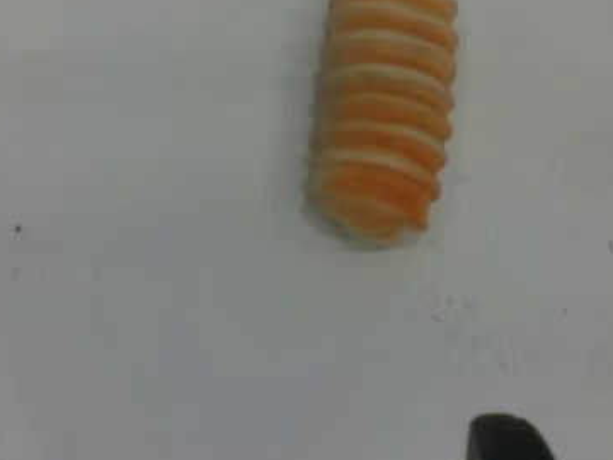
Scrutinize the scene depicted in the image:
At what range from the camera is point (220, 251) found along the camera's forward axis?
0.46 m

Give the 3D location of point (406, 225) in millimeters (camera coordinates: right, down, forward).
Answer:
(42, -2, 437)

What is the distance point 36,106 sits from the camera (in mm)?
483

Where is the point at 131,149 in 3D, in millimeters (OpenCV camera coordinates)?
(-80, -37, 477)

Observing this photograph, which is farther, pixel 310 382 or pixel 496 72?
pixel 496 72

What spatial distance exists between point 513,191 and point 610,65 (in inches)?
3.55

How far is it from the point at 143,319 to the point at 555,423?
0.18 metres

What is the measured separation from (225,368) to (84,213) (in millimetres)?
96

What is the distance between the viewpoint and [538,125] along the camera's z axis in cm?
49.9

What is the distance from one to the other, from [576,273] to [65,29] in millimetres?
264

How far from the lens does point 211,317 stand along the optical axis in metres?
0.44

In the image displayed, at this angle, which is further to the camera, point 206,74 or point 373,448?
point 206,74

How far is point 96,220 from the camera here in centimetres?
45.9

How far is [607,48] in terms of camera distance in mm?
522

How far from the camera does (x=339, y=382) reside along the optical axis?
43.4cm

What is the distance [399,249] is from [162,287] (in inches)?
4.16

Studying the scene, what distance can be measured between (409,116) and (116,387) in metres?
0.17

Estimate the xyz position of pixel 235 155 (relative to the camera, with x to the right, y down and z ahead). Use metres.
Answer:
(-0.032, -0.034, 0.479)

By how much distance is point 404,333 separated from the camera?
44.6 centimetres

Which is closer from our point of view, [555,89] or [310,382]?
[310,382]

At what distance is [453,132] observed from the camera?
1.620 feet
